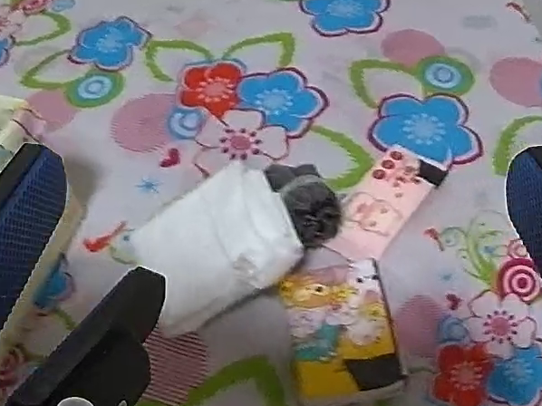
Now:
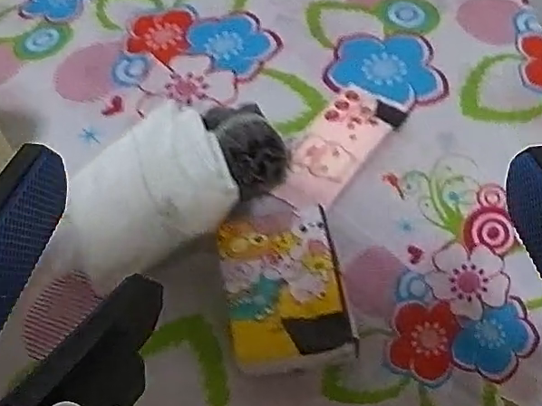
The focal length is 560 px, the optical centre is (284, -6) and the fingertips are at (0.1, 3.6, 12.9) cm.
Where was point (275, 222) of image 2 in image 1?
[333, 274]
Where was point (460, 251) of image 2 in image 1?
[493, 299]
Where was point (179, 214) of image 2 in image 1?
[252, 269]
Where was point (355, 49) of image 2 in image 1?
[397, 109]
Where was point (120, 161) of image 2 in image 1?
[191, 217]
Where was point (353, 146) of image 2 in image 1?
[398, 203]
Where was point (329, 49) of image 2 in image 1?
[373, 108]
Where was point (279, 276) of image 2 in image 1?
[338, 322]
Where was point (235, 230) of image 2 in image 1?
[298, 281]
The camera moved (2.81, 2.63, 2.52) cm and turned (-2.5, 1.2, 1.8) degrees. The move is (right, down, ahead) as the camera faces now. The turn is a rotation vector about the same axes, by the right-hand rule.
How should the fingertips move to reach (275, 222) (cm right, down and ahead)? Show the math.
Match in image 1: (333, 274)
Lens distortion: too large to triangulate
Depth ≈ 24.0 cm
Right of the camera ≈ -0.4 cm
Down from the camera ≈ 10.4 cm
Offset = (right, down, depth) − fingertips = (-0.4, 10.4, 24.0) − (0.1, 3.6, 12.9) = (-0.5, 6.8, 11.1) cm
Between the fingers? no
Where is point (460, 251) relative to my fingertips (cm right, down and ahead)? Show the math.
Match in image 1: (493, 299)
Lens distortion: too large to triangulate
Depth ≈ 24.0 cm
Right of the camera ≈ 8.5 cm
Down from the camera ≈ 12.4 cm
Offset = (right, down, depth) − fingertips = (8.5, 12.4, 24.0) − (0.1, 3.6, 12.9) = (8.4, 8.8, 11.1) cm
Between the fingers? no
